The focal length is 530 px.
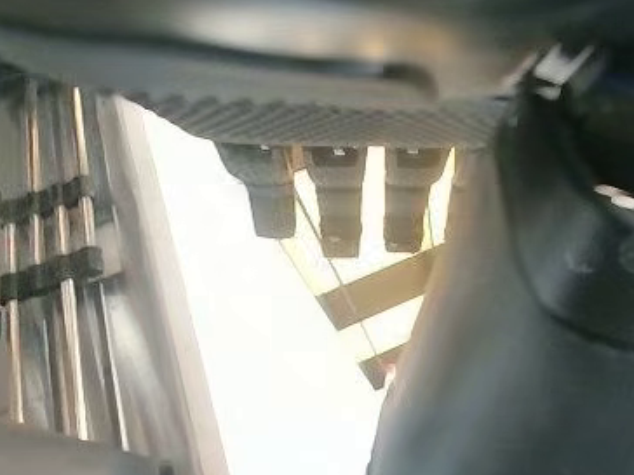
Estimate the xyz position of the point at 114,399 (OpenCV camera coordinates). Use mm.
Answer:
(-105, 86, 292)

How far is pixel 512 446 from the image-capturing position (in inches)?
2.30

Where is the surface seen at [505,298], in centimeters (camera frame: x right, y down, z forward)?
(2.0, 0.7, 5.4)

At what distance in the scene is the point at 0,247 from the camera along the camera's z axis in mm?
337

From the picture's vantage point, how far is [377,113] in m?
0.070

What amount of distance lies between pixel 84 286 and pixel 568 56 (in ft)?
1.049

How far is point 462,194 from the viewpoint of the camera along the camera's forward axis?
0.063 m

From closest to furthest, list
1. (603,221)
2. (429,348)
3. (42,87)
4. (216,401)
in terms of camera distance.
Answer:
(603,221) < (429,348) < (216,401) < (42,87)

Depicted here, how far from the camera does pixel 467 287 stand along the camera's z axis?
5.9 cm

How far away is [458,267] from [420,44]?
24 mm

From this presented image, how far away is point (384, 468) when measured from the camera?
7.8cm

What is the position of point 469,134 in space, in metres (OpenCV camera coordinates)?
(0.020, -0.014, 0.070)

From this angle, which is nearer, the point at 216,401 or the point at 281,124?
the point at 281,124

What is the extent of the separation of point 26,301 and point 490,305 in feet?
1.053

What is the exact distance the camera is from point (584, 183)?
0.047m

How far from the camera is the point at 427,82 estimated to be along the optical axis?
0.057 metres

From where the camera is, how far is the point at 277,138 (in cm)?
8.2

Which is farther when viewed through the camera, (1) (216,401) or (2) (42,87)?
(2) (42,87)

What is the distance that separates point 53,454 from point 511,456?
0.600 feet

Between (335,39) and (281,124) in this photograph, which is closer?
(335,39)

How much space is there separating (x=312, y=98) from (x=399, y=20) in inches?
0.66

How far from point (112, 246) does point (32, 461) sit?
18.0 centimetres

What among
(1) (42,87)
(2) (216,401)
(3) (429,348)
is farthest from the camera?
(1) (42,87)
